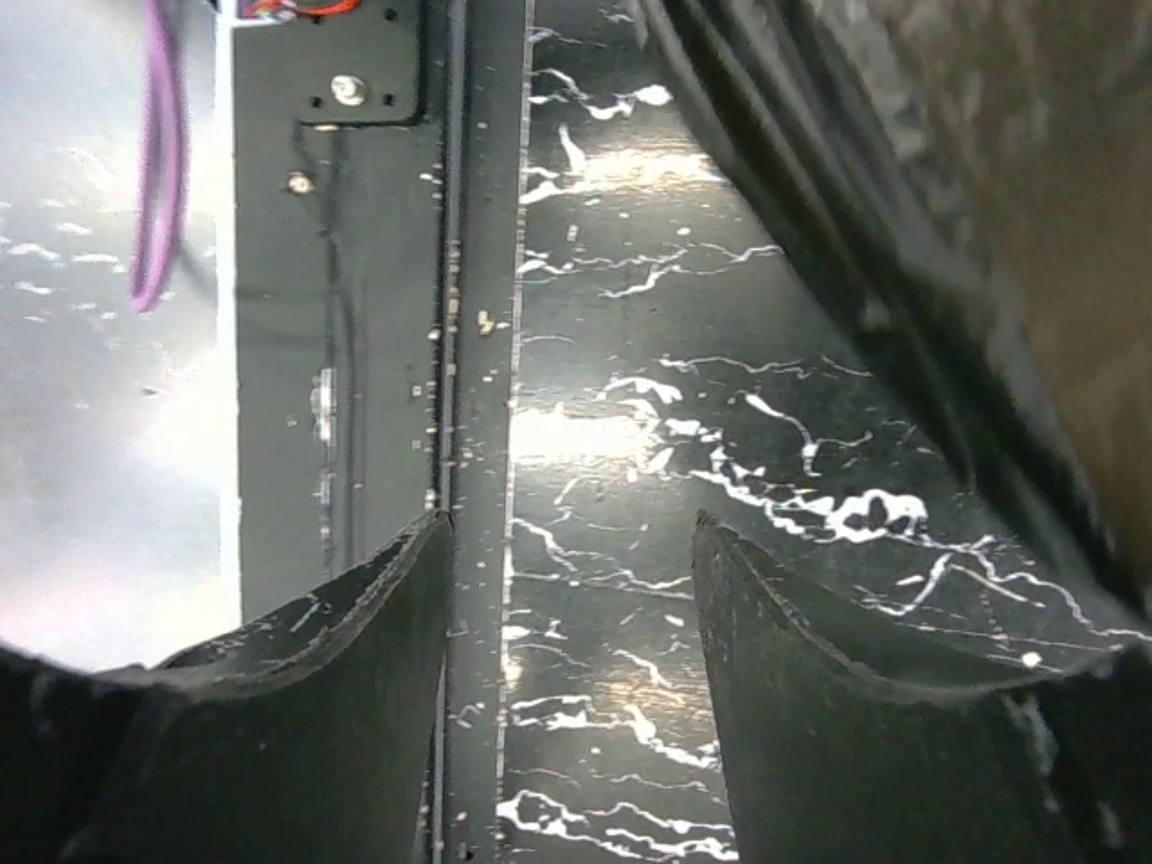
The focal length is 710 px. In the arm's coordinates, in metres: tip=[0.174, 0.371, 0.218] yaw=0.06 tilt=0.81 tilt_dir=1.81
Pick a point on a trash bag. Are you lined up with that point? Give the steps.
Trash bag: pixel (942, 157)
Spot straight below the gripper: (656, 447)
Gap right in the picture ≈ 0.128 m
Gap up in the picture ≈ 0.131 m
Picture right, in the arm's axes = (cos(yaw), sin(yaw)) = (cos(0.06), sin(0.06)) = (0.998, 0.060)
Picture up, in the arm's axes = (-sin(yaw), cos(yaw)) = (-0.060, 0.998)
Move = gap right × picture right + gap up × picture up = 0.128 × (0.998, 0.060) + 0.131 × (-0.060, 0.998) = (0.120, 0.138) m
New position = tip + move = (0.174, 0.371) + (0.120, 0.138) = (0.294, 0.509) m
Distance to move = √(0.120² + 0.138²) = 0.183 m
Lined up (within 0.02 m)? 0.183 ≥ 0.02, so no
